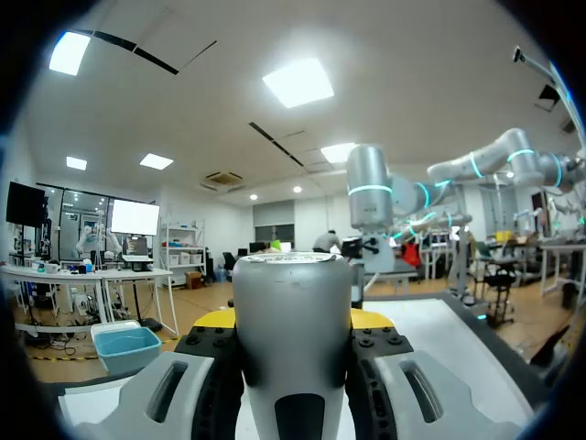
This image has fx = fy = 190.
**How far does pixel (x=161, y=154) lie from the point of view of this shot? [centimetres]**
267.8 centimetres, roughly.

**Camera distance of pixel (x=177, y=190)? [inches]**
Approximately 169.7 inches.

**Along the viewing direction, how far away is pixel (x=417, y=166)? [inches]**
Around 139.6 inches.

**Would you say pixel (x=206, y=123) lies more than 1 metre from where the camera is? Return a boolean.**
true

